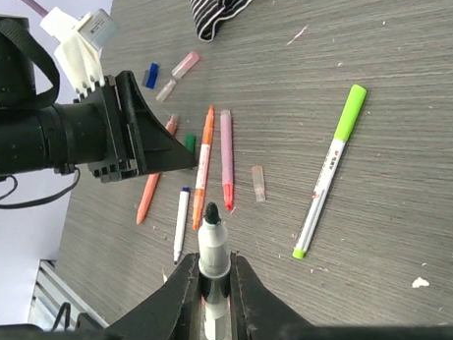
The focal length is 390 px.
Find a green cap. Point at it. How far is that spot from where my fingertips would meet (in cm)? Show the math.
Where the fingertips would meet: pixel (213, 261), depth ~ 14.9 cm
Green cap: pixel (356, 97), depth ~ 28.9 cm
Forward = object depth - fingertip depth = 28.9 - 14.9 = 14.0 cm
Right of the fingertips ~ 10.5 cm
Down from the fingertips ~ -10.6 cm
Total distance = sqrt(forward**2 + right**2 + down**2) = sqrt(14.0**2 + 10.5**2 + (-10.6)**2) = 20.5 cm
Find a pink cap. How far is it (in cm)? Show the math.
Position in the image: (192, 58)
Edges: (173, 77), (197, 53)
Size in the image = sqrt((197 - 173)**2 + (77 - 53)**2) = 34 px
Real size ~ 4.1 cm
Distance from the camera = focal length * real size / size in the image = 390 * 4.1 / 34 = 47.0 cm
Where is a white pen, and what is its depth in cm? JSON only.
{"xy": [183, 200], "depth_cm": 43.2}
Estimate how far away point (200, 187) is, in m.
0.411
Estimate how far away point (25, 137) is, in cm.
30.6
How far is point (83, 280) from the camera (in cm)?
60.4
